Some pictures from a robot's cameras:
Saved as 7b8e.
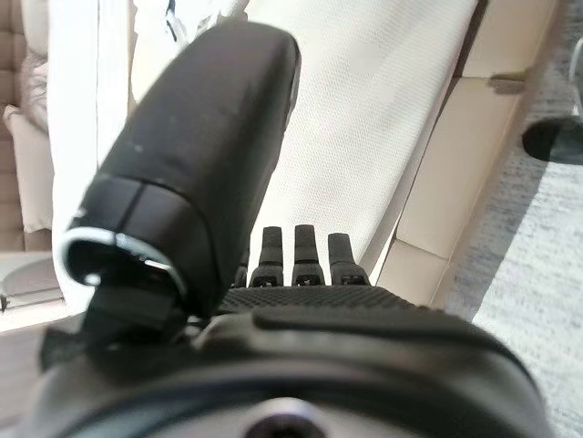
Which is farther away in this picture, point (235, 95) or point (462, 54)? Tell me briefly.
The farther one is point (462, 54).
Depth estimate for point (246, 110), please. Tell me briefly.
Looks like 6.4 centimetres.
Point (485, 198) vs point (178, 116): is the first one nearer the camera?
nope
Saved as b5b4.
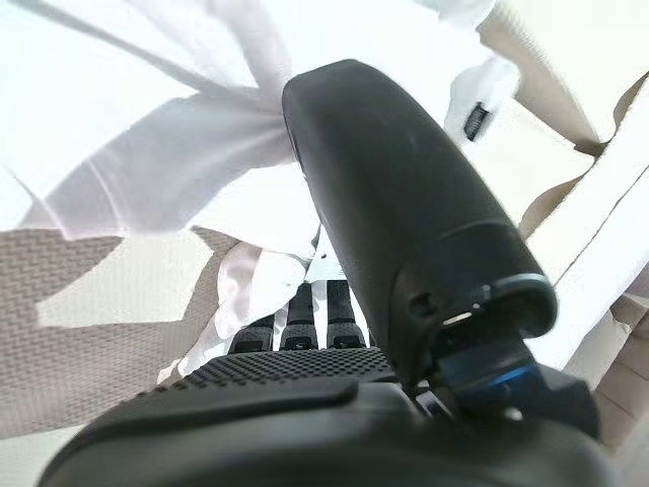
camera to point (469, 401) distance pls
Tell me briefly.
It's roughly 4.9 centimetres from the lens.
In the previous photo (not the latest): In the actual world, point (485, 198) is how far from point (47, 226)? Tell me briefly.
It comes to 236.2 centimetres.
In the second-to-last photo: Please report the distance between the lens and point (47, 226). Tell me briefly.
189.9 centimetres.
